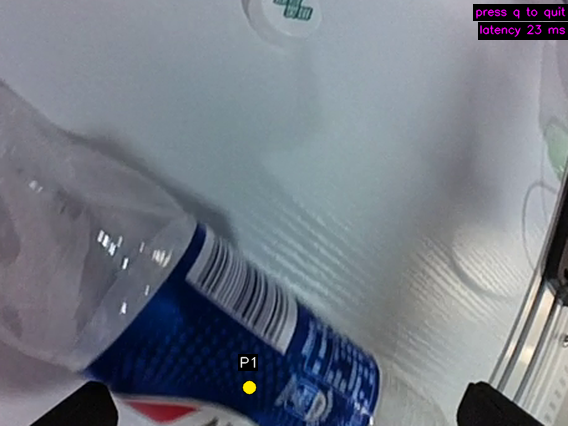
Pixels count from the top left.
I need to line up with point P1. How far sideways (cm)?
Left 0.9 cm.
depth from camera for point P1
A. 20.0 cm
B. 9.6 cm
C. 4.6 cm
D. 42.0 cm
B
